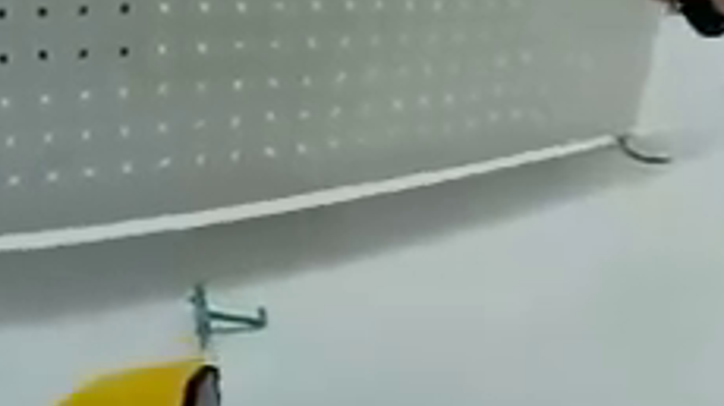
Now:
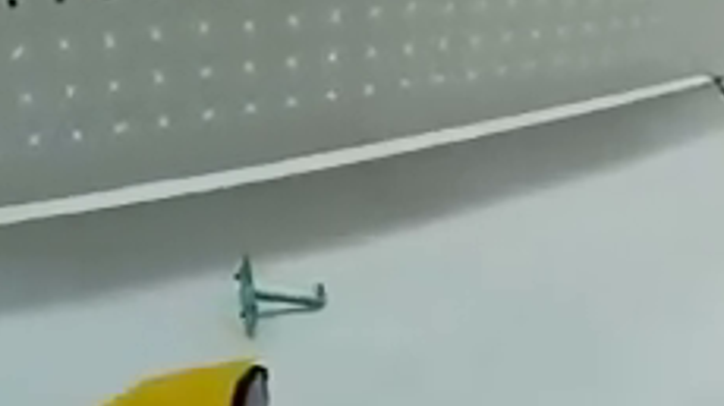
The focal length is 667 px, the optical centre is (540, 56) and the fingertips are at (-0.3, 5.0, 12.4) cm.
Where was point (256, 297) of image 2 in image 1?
[209, 316]
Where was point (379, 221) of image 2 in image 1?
[321, 260]
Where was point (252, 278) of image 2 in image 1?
[205, 301]
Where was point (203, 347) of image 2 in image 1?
[157, 353]
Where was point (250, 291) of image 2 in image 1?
[203, 311]
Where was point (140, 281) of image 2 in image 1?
[109, 305]
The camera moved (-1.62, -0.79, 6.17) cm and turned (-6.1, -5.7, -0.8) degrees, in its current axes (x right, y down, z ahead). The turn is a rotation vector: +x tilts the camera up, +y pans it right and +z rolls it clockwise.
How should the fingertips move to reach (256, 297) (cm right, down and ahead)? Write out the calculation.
Match in image 1: (209, 316)
Lens distortion: too large to triangulate
Depth ~ 28.0 cm
Right of the camera ~ -13.4 cm
Down from the camera ~ 11.4 cm
From the fingertips = (right, down, depth) - fingertips = (-13.4, 11.4, 28.0) - (-0.3, 5.0, 12.4) = (-13.1, 6.4, 15.6) cm
Is that point where the fingertips would close? no
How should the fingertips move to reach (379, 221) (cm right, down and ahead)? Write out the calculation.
Match in image 1: (321, 260)
Lens distortion: too large to triangulate
Depth ~ 36.7 cm
Right of the camera ~ -9.2 cm
Down from the camera ~ 9.5 cm
From the fingertips = (right, down, depth) - fingertips = (-9.2, 9.5, 36.7) - (-0.3, 5.0, 12.4) = (-8.9, 4.5, 24.3) cm
Is that point where the fingertips would close? no
